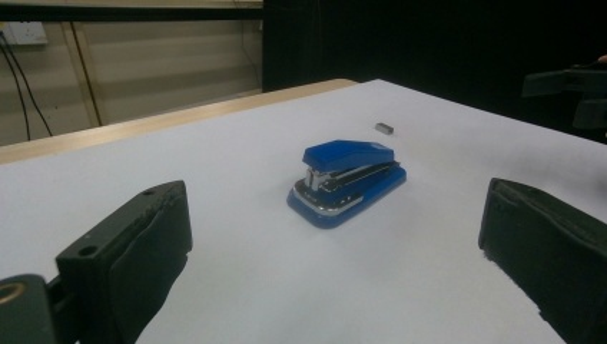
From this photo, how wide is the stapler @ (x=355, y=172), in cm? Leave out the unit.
7.2
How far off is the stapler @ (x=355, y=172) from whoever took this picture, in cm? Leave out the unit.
29.5
